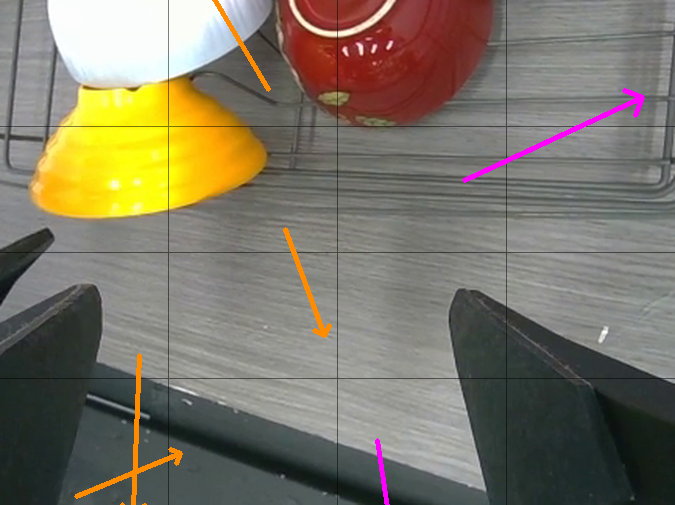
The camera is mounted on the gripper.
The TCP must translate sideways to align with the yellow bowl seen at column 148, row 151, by 0.061 m left.
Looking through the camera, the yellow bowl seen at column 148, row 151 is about 0.287 m away.
